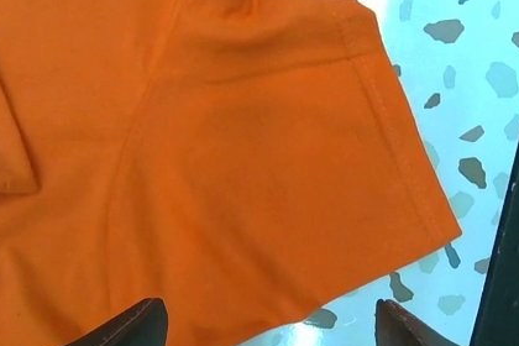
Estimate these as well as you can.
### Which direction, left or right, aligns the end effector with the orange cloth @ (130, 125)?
Left.

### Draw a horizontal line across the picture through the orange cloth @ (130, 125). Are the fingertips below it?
Yes.

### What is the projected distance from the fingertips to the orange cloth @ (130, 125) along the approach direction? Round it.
~0.11 meters.

